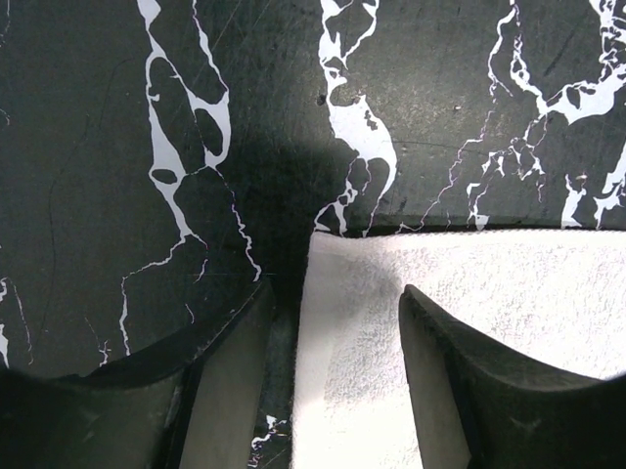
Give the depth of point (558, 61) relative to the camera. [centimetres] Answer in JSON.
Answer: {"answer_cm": 13.5}
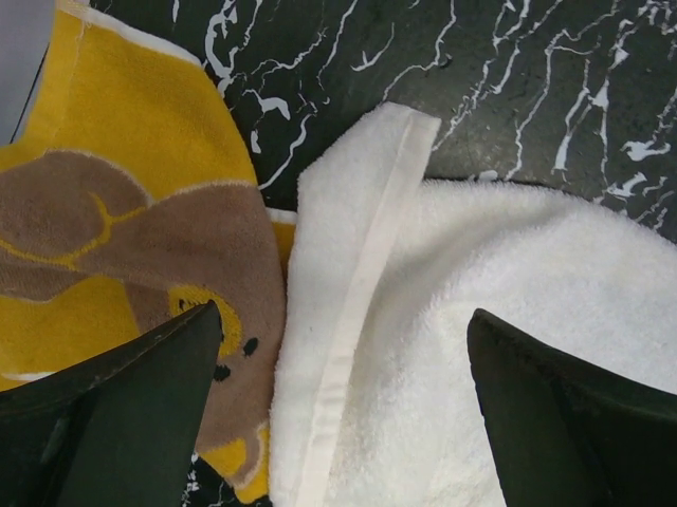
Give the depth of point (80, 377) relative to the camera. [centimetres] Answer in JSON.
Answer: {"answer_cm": 8.9}
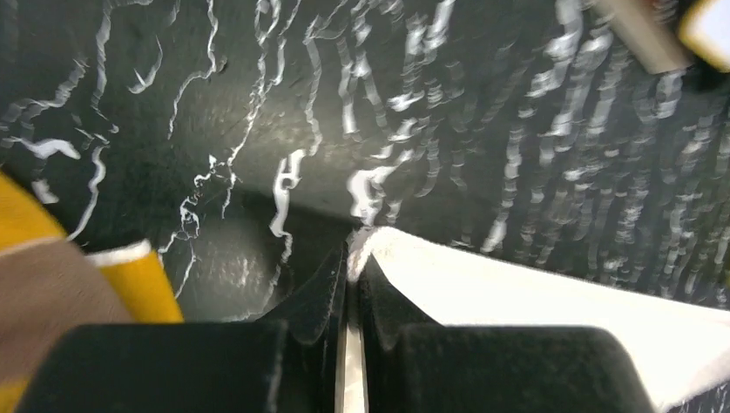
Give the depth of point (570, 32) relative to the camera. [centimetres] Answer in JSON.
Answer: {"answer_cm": 30.0}
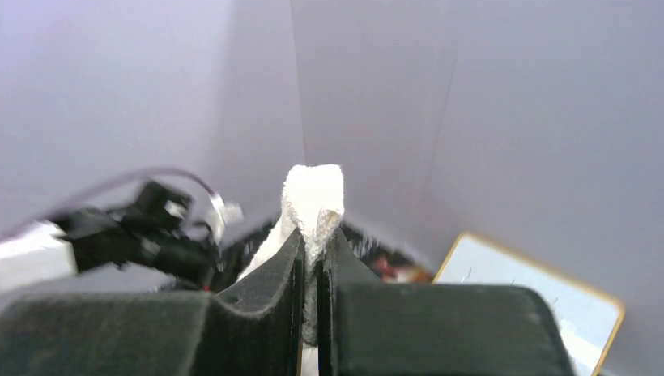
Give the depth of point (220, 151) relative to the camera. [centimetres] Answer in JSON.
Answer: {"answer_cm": 85.4}
